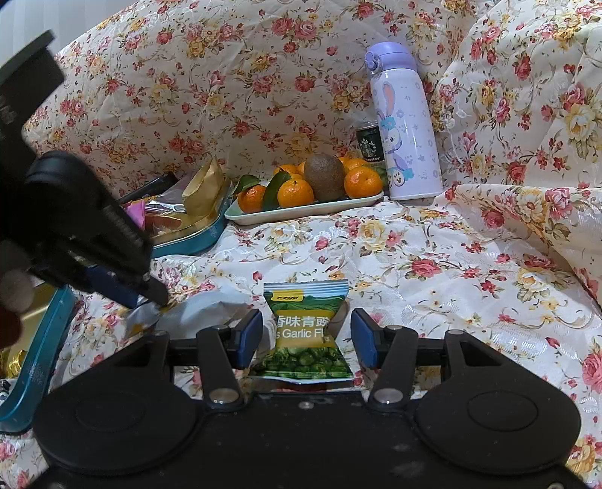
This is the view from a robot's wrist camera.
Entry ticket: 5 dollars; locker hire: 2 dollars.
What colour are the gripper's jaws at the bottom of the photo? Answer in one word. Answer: Black
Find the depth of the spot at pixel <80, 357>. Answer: 17.2 cm.
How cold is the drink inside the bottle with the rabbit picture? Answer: I can't tell from a photo how cold it is, or whether there is a drink inside.
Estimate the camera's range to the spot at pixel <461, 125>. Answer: 27.5 cm.
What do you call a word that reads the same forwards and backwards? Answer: A palindrome
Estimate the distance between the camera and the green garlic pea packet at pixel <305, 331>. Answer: 12.4 cm.
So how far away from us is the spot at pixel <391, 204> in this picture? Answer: 29.8 cm.
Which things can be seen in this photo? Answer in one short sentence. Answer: There is a snack packet, a tray of fruit, a bottle, a dark-labelled container, teal-edged trays and a flowery cloth, with a black gripper in front.
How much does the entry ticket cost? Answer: 5 dollars
